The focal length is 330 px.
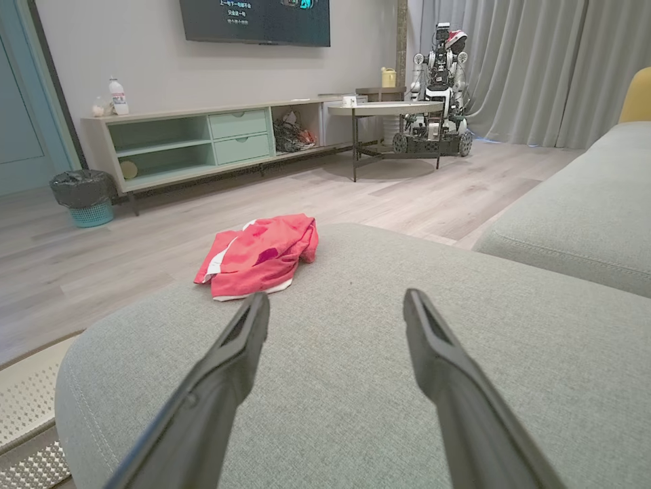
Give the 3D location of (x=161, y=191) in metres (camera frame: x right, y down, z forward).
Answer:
(-1.091, -0.355, 2.239)

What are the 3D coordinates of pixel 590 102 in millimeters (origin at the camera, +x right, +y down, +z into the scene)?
(2177, -1169, 2660)

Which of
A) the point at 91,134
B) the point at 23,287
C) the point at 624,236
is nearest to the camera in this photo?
the point at 624,236

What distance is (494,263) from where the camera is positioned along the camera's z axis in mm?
434

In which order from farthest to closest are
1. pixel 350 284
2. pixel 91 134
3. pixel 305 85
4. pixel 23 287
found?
pixel 305 85
pixel 91 134
pixel 23 287
pixel 350 284

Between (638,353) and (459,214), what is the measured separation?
4.540ft

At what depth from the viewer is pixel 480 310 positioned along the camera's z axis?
33.5 centimetres

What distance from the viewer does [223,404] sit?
0.256ft

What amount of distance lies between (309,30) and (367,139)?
1.036 meters

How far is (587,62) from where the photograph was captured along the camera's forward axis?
2.602 metres

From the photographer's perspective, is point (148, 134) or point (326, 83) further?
point (326, 83)

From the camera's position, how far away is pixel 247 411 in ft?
0.858

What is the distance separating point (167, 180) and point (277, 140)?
827 millimetres

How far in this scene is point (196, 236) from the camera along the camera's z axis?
154.6 cm

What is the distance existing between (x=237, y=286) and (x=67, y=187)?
67.93 inches

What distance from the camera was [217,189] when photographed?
86.82 inches

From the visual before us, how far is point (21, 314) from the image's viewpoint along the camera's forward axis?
1087 millimetres

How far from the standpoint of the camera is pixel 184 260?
1343 mm

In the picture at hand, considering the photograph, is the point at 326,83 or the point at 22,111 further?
the point at 326,83

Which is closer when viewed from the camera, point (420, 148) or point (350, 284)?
point (350, 284)

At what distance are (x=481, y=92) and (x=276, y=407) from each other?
12.221 feet

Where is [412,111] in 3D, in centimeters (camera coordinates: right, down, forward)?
(52.2, -79.4, 199.6)

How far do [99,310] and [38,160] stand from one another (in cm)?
184.5
